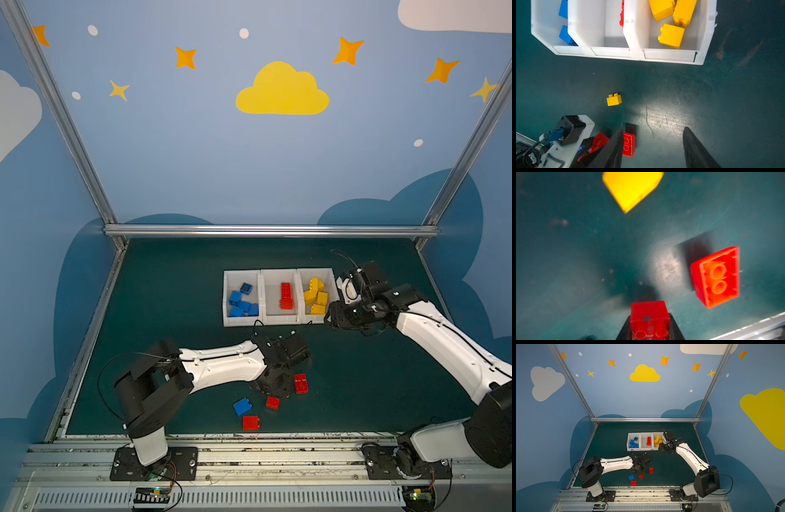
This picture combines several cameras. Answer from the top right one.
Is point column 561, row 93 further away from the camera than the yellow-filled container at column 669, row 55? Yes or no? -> Yes.
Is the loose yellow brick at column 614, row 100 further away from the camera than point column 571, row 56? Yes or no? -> No.
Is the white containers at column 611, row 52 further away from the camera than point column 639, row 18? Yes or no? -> Yes.
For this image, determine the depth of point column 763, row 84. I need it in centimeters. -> 18.7 centimeters.
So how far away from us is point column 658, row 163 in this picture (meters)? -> 0.267 meters.
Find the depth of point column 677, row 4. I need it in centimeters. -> 17.6 centimeters.
